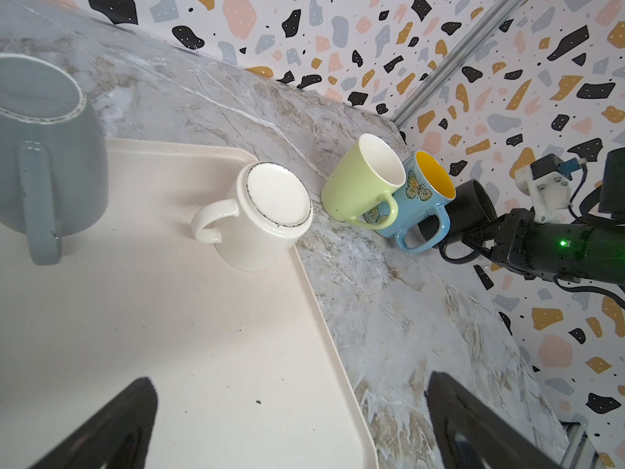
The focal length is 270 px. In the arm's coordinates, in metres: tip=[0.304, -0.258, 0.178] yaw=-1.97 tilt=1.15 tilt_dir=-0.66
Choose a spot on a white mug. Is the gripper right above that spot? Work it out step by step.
White mug: at (267, 217)
Going straight down, the gripper lands at: (186, 418)
Gap right in the picture ≈ 0.021 m
Gap up in the picture ≈ 0.134 m
Picture right, in the arm's axes = (cos(yaw), sin(yaw)) = (cos(-1.97), sin(-1.97)) = (-0.389, -0.921)
Picture up, in the arm's axes = (-sin(yaw), cos(yaw)) = (0.921, -0.389)
Move = gap right × picture right + gap up × picture up = 0.021 × (-0.389, -0.921) + 0.134 × (0.921, -0.389) = (0.115, -0.071) m
New position = tip + move = (0.304, -0.258) + (0.115, -0.071) = (0.419, -0.329) m
Distance to move = √(0.115² + (-0.071)²) = 0.135 m
Lined up (within 0.02 m)? 0.135 ≥ 0.02, so no
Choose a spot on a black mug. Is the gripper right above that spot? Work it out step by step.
Black mug: at (473, 205)
Going straight down, the gripper lands at: (186, 418)
Gap right in the picture ≈ 0.338 m
Gap up in the picture ≈ 0.256 m
Picture right, in the arm's axes = (cos(yaw), sin(yaw)) = (cos(-1.97), sin(-1.97)) = (-0.389, -0.921)
Picture up, in the arm's axes = (-sin(yaw), cos(yaw)) = (0.921, -0.389)
Move = gap right × picture right + gap up × picture up = 0.338 × (-0.389, -0.921) + 0.256 × (0.921, -0.389) = (0.104, -0.411) m
New position = tip + move = (0.304, -0.258) + (0.104, -0.411) = (0.408, -0.669) m
Distance to move = √(0.104² + (-0.411)²) = 0.424 m
Lined up (within 0.02 m)? 0.424 ≥ 0.02, so no
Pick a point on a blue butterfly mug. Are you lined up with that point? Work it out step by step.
Blue butterfly mug: at (420, 196)
Going straight down, the gripper lands at: (186, 418)
Gap right in the picture ≈ 0.241 m
Gap up in the picture ≈ 0.246 m
Picture right, in the arm's axes = (cos(yaw), sin(yaw)) = (cos(-1.97), sin(-1.97)) = (-0.389, -0.921)
Picture up, in the arm's axes = (-sin(yaw), cos(yaw)) = (0.921, -0.389)
Move = gap right × picture right + gap up × picture up = 0.241 × (-0.389, -0.921) + 0.246 × (0.921, -0.389) = (0.133, -0.318) m
New position = tip + move = (0.304, -0.258) + (0.133, -0.318) = (0.437, -0.576) m
Distance to move = √(0.133² + (-0.318)²) = 0.345 m
Lined up (within 0.02 m)? 0.345 ≥ 0.02, so no
